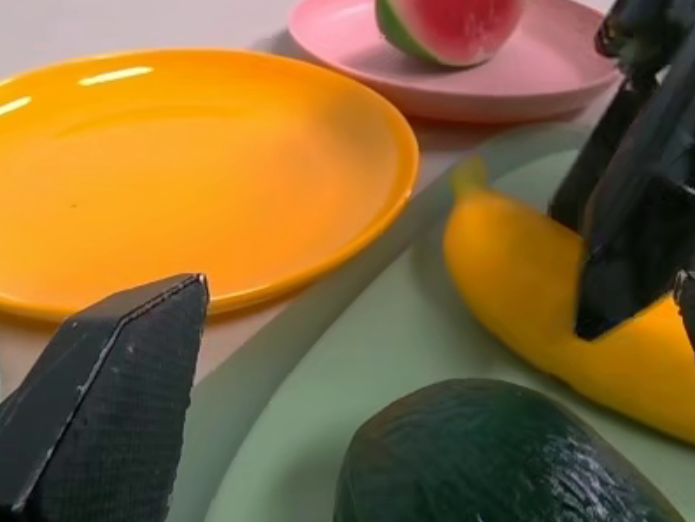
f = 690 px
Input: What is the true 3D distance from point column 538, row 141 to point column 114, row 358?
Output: Roughly 0.272 meters.
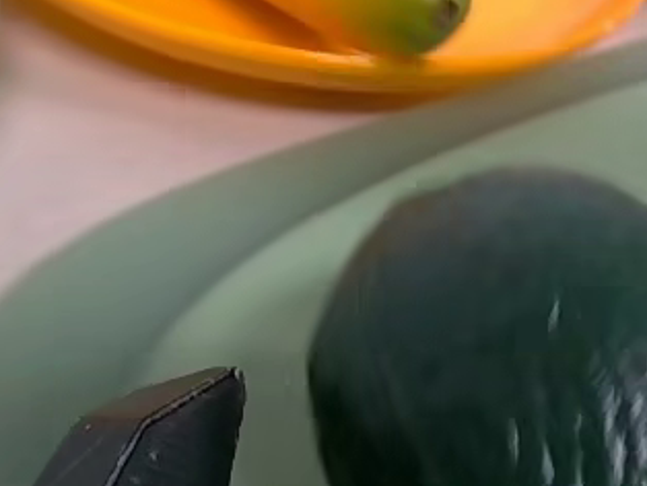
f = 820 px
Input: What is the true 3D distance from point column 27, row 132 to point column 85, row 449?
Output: Roughly 0.116 meters.
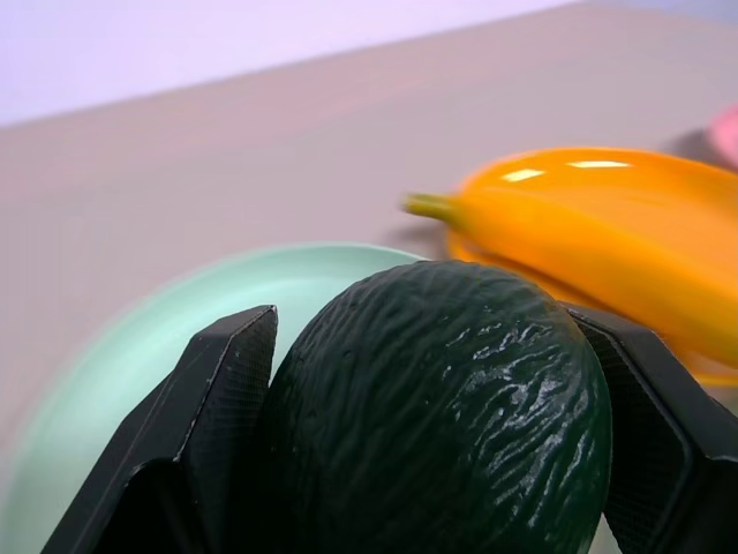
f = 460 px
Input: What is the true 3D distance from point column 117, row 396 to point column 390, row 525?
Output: Roughly 0.166 meters.
